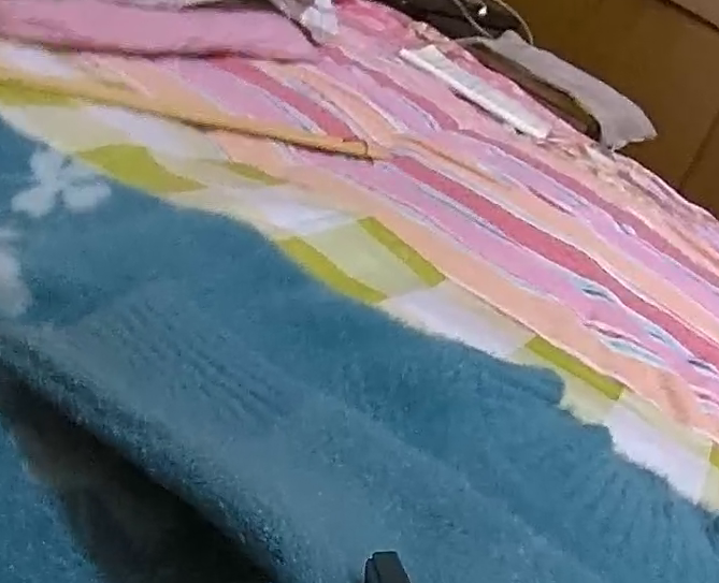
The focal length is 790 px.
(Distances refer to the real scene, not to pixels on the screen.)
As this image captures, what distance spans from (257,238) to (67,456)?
141mm

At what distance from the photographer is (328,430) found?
200 millimetres

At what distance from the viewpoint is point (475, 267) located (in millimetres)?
482

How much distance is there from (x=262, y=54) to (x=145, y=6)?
0.13 m

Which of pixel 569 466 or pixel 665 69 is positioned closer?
pixel 569 466

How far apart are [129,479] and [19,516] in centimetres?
3.1

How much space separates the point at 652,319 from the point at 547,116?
2.078 feet

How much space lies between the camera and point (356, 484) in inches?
7.32

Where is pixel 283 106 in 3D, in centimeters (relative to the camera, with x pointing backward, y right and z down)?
(-64.2, -6.1, -15.1)

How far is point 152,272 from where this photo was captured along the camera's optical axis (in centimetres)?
26.6

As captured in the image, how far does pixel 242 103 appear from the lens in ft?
1.99

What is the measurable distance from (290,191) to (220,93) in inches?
7.53

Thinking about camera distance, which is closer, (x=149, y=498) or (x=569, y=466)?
(x=149, y=498)

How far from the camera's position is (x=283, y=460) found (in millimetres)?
179

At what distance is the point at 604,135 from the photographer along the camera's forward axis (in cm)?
121.3

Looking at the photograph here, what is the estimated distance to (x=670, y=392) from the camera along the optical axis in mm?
436

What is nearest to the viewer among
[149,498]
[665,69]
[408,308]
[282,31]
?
[149,498]

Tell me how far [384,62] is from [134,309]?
0.74m

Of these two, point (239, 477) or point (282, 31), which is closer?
point (239, 477)

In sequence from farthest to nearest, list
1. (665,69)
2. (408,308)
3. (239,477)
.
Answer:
(665,69) > (408,308) > (239,477)

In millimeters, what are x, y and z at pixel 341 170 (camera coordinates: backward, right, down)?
(-559, -12, -85)

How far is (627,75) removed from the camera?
200.0 cm

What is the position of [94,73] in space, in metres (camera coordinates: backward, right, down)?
(-0.526, -0.182, -0.156)
